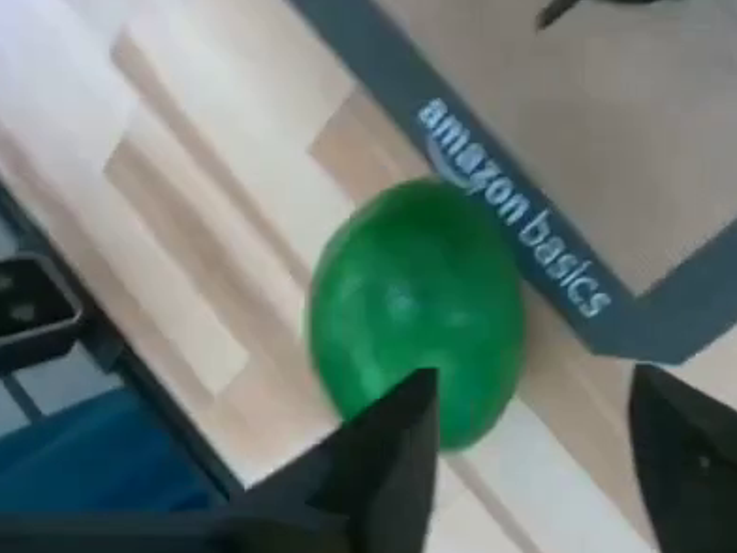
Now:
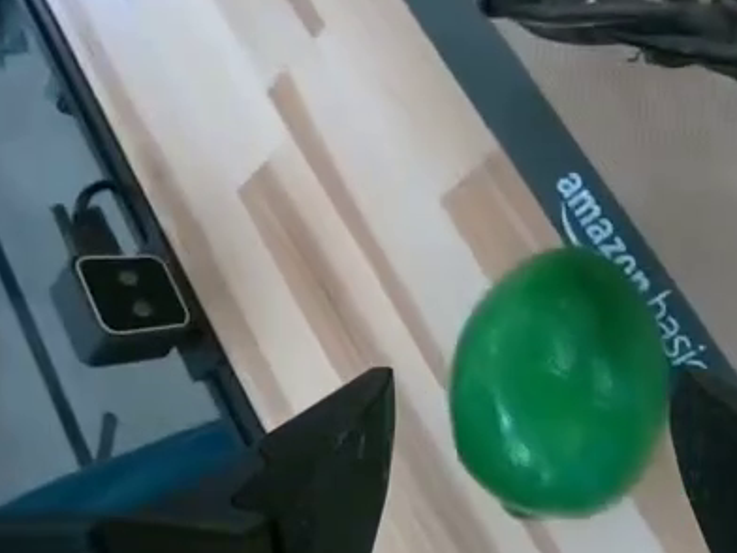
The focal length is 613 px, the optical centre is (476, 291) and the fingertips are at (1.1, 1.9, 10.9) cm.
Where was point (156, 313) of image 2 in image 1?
[40, 313]
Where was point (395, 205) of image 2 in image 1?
[264, 162]
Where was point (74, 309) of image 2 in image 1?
out of view
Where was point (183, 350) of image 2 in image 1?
[87, 343]
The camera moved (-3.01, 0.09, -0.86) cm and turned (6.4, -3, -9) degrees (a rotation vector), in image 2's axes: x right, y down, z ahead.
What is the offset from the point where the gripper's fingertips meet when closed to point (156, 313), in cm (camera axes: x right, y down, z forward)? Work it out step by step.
Match in image 1: (40, 313)
Lens distortion: small
With the camera's turn undone = (40, 313) rotated by (-6.4, 3, 9) degrees = (82, 316)
Shift in x = 82 - 156 = -74 px
Pixels from centre = 82 - 476 = -394 px
Depth = (focal length * move right - pixels from centre * move ahead) / shift = (613 * (-3.01) - (-394) * (-0.86)) / (-74) = (-1845.13 - 338.84) / (-74) = -2183.97 / (-74) = 29.5 cm
Right of the camera ≈ -15.5 cm
Down from the camera ≈ 1.1 cm
Offset = (right, down, depth) - fingertips = (-15.5, 1.1, 29.5) - (1.1, 1.9, 10.9) = (-16.6, -0.8, 18.6) cm
Is that point where the fingertips would close? no
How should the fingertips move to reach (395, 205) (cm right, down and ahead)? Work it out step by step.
Match in image 1: (264, 162)
Lens distortion: small
With the camera's turn undone = (264, 162) rotated by (-6.4, 3, 9) degrees = (320, 206)
Shift in x = 320 - 395 = -75 px
Pixels from centre = 320 - 476 = -156 px
Depth = (focal length * move right - pixels from centre * move ahead) / shift = (613 * (-3.01) - (-156) * (-0.86)) / (-75) = (-1845.13 - 134.16) / (-75) = -1979.29 / (-75) = 26.4 cm
Right of the camera = (x - centre x) * depth / focal length = (395 - 476) * 26.4 / 613 = -3.5 cm
Down from the camera = (y - centre y) * depth / focal length = (205 - 291) * 26.4 / 613 = -3.7 cm
Offset = (right, down, depth) - fingertips = (-3.5, -3.7, 26.4) - (1.1, 1.9, 10.9) = (-4.6, -5.6, 15.5) cm
Is that point where the fingertips would close? no
